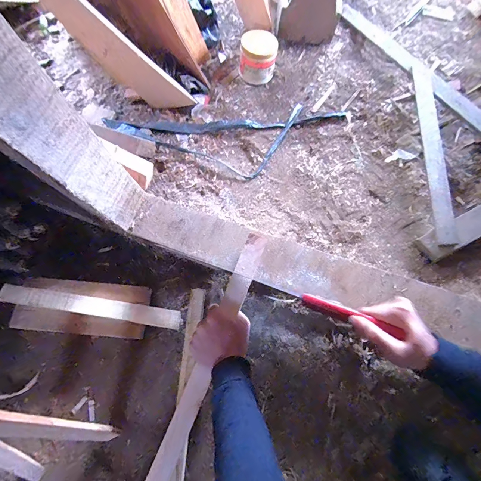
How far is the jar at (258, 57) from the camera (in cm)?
81.2
